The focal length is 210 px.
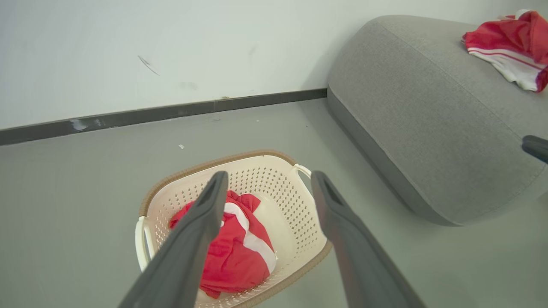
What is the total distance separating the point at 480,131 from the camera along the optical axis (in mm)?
379

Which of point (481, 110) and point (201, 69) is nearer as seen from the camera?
point (481, 110)

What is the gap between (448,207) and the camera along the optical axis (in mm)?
454

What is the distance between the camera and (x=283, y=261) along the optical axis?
42.5cm

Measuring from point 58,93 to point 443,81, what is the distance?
0.818 m

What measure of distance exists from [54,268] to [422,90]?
0.796 meters

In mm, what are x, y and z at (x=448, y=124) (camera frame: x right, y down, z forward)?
(356, -50, 417)

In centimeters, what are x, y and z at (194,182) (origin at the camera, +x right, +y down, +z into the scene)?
(-14.2, 6.0, 38.1)

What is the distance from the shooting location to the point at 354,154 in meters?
0.690

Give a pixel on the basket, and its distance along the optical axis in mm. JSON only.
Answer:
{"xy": [215, 164], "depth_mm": 379}

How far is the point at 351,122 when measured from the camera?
66.3 cm

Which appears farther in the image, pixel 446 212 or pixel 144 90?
pixel 144 90

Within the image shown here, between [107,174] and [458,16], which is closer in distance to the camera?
[107,174]

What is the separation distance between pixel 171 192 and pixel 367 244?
0.359m

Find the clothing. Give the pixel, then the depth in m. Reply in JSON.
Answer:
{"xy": [239, 252], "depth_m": 0.395}

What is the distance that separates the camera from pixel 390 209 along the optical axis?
1.926 feet

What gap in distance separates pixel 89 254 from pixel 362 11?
34.11 inches

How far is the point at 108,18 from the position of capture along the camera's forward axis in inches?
14.76

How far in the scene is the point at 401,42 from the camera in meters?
0.480

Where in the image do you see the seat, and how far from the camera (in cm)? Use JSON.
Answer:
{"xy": [420, 106], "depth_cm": 45.4}
